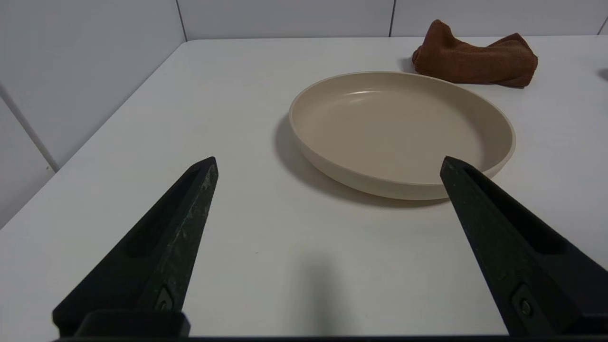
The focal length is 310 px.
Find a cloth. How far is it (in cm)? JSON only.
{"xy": [474, 61], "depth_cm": 40.1}
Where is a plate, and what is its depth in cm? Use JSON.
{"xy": [401, 128], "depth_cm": 33.4}
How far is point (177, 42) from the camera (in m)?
0.532
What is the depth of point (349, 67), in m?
0.467
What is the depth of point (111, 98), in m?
0.379
